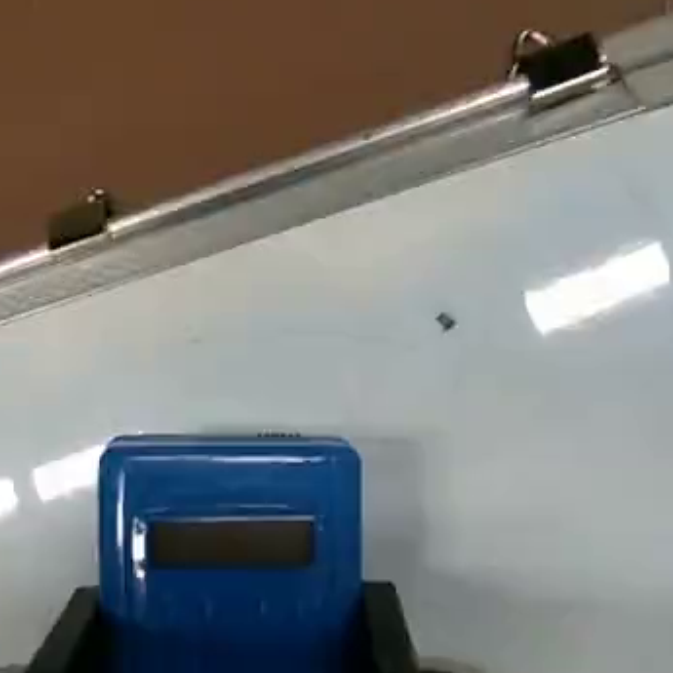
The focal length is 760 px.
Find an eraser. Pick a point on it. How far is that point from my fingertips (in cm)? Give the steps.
Where the fingertips would meet: pixel (240, 611), depth ≈ 15.6 cm
Eraser: pixel (229, 547), depth ≈ 13.5 cm
Ahead = object depth − fingertip depth = 13.5 − 15.6 = -2.1 cm
Right of the fingertips ≈ -0.1 cm
Down from the fingertips ≈ -1.9 cm
Distance = √(ahead² + right² + down²) = √((-2.1)² + (-0.1)² + (-1.9)²) = 2.8 cm
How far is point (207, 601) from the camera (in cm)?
13.5
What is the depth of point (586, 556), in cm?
16.1
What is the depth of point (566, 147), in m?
0.170
